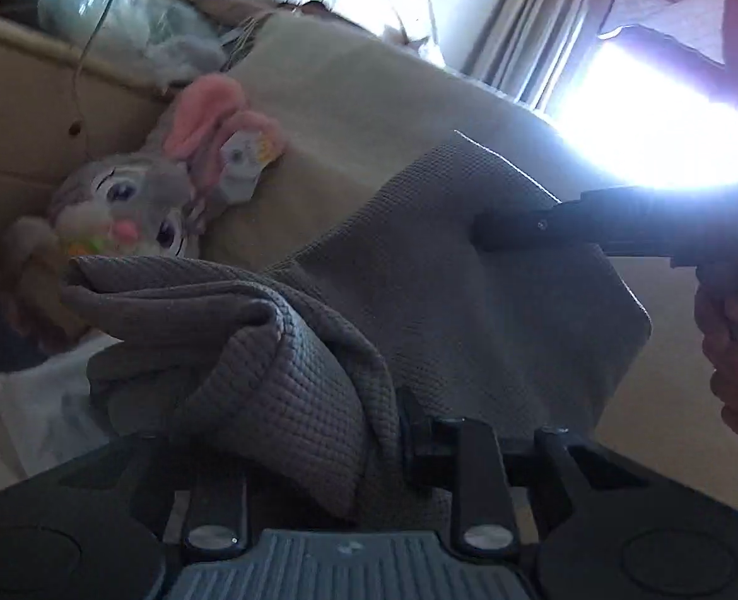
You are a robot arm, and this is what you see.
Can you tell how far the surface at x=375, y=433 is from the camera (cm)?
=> 11.8 centimetres
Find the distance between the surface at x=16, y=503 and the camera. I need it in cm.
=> 5.7 centimetres
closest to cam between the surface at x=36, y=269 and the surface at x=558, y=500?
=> The surface at x=558, y=500
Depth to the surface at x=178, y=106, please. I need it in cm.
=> 52.5 centimetres
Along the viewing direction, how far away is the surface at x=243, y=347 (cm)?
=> 9.5 centimetres
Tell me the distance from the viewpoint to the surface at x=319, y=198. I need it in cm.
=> 56.8 centimetres
